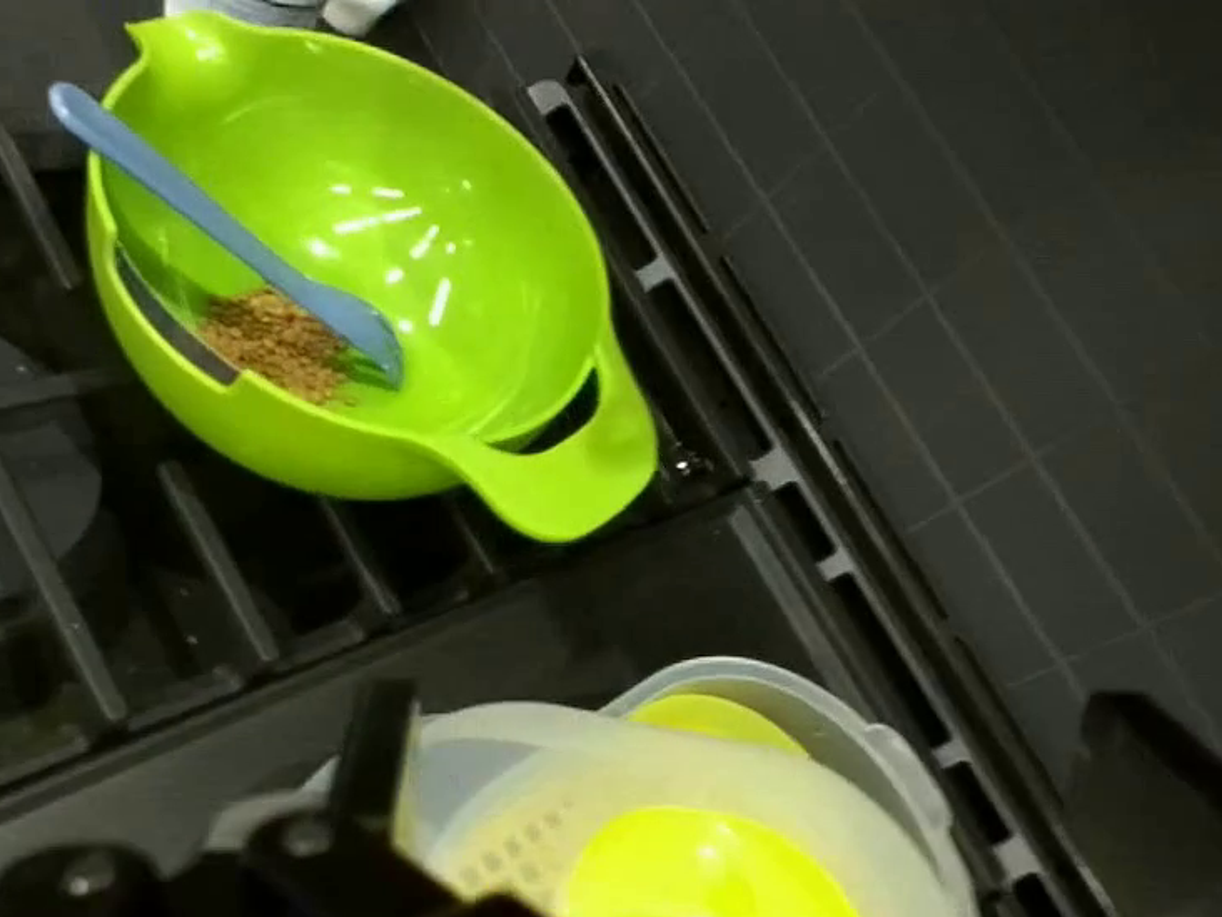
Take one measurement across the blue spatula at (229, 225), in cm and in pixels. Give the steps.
Physical size ~ 15.3 cm
Edges: (54, 85), (403, 365)
Size in pixels = sqrt((403 - 54)**2 + (365 - 85)**2) = 447 px
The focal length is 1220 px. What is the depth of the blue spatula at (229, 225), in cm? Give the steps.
Distance = focal length * physical size / size in pixels = 1220 * 15.3 / 447 = 41.8 cm
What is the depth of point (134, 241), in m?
0.414
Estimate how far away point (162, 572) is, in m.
0.456
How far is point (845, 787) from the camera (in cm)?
39.8
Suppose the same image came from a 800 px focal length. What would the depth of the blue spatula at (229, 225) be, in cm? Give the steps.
Distance = focal length * physical size / size in pixels = 800 * 15.3 / 447 = 27.4 cm
